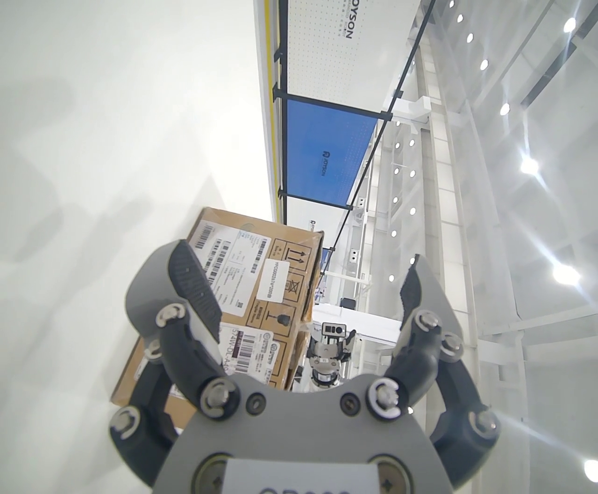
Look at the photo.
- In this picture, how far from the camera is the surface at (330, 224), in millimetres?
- 3781 mm, roughly.
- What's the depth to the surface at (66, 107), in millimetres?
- Depth: 117 mm.
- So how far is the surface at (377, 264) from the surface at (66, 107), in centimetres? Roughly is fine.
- 833 cm or so.
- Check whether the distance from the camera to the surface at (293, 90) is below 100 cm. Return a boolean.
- false
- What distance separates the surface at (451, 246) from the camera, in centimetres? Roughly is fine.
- It's roughly 687 cm from the lens.
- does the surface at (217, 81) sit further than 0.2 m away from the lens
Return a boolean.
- true
